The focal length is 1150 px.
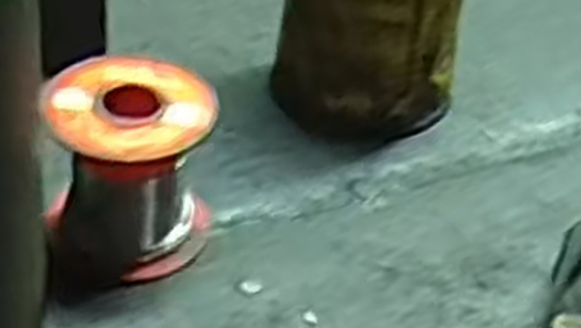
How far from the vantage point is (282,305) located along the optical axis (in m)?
0.376

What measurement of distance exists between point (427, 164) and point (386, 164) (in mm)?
16

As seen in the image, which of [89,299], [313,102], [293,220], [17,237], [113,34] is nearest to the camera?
[17,237]

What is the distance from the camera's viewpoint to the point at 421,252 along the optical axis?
0.404 m

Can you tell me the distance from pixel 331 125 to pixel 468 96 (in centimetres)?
6.9

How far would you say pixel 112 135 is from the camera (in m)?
0.355

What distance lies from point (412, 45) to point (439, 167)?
50 mm

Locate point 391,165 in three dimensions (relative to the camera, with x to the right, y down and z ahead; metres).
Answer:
(0.039, 0.001, 0.447)

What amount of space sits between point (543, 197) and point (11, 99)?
0.218m

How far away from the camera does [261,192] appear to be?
42.5 cm

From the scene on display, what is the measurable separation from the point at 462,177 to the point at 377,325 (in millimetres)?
96

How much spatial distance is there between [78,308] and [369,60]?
14.6cm

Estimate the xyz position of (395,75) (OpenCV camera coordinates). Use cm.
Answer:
(4.0, -3.4, 44.1)

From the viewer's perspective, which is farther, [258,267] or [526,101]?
[526,101]

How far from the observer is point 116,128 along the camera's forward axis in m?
0.357

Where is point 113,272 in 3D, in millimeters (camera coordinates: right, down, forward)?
(-58, 35, 384)

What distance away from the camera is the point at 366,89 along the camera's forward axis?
0.447 metres

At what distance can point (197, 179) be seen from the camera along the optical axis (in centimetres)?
42.7

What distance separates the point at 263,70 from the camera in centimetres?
49.6

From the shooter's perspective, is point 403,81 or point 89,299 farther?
point 403,81

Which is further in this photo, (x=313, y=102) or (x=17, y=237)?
(x=313, y=102)

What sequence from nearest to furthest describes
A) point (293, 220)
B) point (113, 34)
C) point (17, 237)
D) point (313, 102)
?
point (17, 237) → point (293, 220) → point (313, 102) → point (113, 34)

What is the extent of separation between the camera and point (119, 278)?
1.255ft
